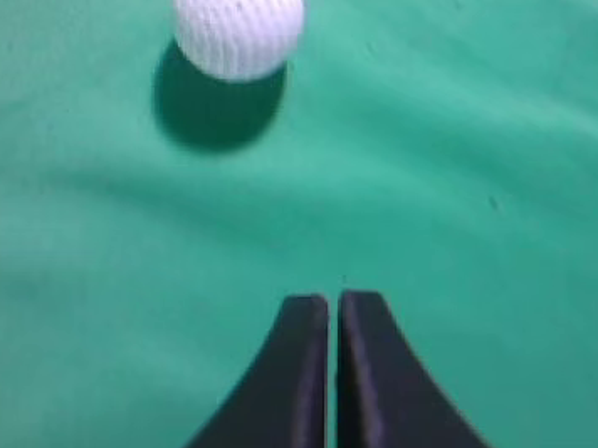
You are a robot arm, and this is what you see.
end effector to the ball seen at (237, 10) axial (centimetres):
12
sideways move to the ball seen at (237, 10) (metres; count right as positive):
-0.03
